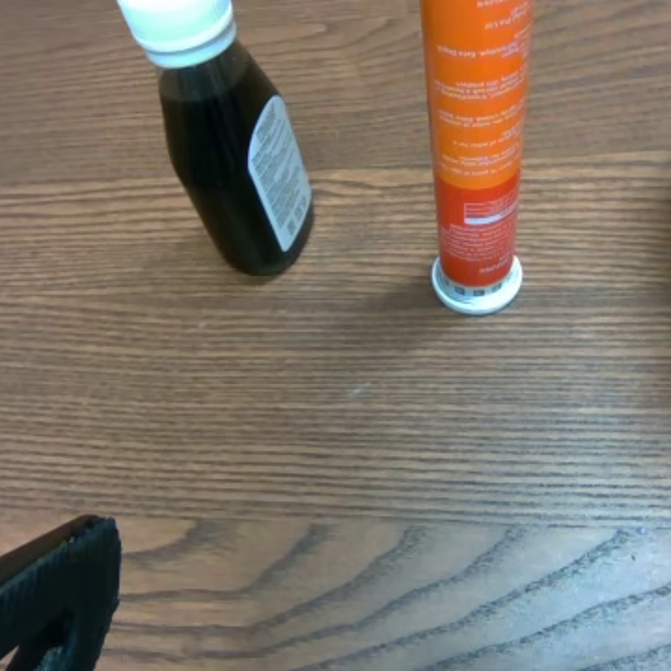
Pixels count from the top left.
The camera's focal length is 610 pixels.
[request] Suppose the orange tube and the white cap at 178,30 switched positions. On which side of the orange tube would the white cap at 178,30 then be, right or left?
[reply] right
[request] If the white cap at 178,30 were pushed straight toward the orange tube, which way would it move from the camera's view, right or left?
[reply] right
